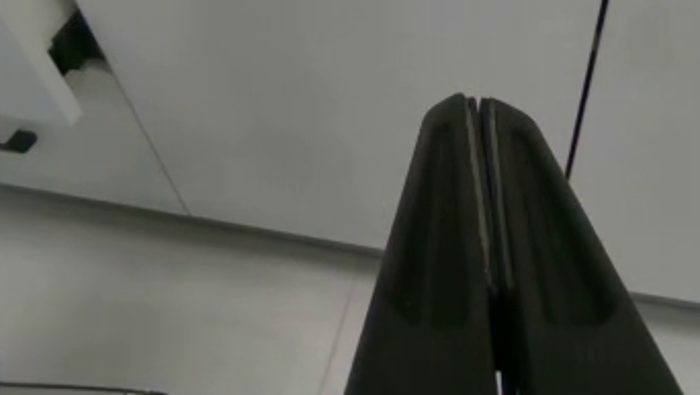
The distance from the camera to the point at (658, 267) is six hundred fifty-five millimetres.
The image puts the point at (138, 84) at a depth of six hundred seven millimetres.
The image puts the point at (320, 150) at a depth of six hundred nineteen millimetres.
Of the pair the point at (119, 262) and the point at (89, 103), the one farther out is the point at (119, 262).
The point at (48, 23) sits five hundred sixty-six millimetres from the camera.
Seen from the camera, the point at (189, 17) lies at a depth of five hundred twenty-one millimetres.
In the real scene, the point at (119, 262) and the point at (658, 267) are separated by six hundred thirty-six millimetres, point to point.
